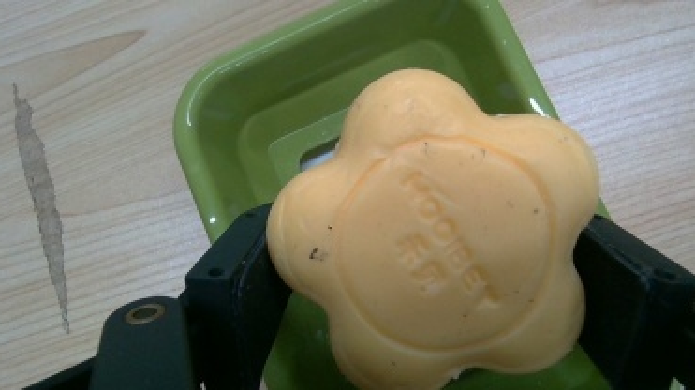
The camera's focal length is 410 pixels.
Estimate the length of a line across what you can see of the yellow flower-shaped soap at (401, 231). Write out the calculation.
Physical size ≈ 5.4 cm
Edges: (287, 186), (583, 305)
Size in the image = √((583 − 287)² + (305 − 186)²) = 319 px
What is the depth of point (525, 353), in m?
0.065
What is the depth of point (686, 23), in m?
0.135
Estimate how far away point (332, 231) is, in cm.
6.1
